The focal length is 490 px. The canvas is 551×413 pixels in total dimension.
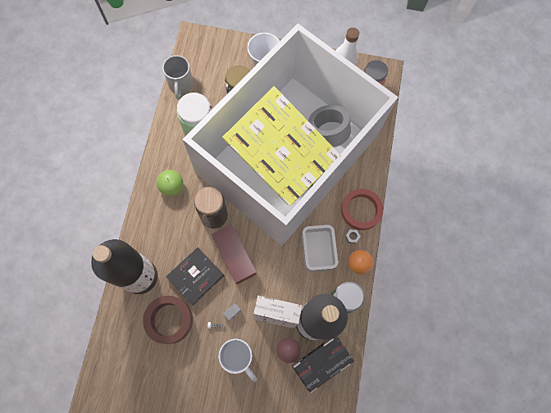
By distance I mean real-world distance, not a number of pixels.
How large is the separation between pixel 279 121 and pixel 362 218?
1.211 feet

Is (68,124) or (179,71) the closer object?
(179,71)

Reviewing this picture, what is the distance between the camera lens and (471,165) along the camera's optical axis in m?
2.141

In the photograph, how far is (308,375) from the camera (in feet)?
3.590

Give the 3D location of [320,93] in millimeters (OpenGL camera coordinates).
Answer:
(122, 308, -1344)

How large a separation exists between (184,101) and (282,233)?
41.7 cm

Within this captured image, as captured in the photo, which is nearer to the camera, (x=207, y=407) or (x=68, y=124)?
(x=207, y=407)

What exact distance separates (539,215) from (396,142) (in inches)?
26.21

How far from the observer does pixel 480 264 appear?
6.632 feet

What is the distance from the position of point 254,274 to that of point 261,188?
22.9 cm

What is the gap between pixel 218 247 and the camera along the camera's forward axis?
120.1cm

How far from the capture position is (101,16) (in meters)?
2.300

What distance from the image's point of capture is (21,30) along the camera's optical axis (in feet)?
7.442

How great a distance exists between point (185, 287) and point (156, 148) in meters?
0.386

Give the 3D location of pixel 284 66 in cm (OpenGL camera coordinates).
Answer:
(2.2, 35.9, -126.4)

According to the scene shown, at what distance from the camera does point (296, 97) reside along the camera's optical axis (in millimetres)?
1365

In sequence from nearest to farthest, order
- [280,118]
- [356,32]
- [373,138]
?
[280,118], [356,32], [373,138]

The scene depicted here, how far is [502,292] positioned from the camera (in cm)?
199.1

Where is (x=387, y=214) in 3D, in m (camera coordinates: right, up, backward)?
(0.470, -0.033, -2.070)

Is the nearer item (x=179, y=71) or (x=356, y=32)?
(x=356, y=32)

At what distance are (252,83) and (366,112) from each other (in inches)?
11.95

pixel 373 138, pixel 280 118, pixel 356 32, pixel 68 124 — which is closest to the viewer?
pixel 280 118

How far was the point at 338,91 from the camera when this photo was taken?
1268 millimetres
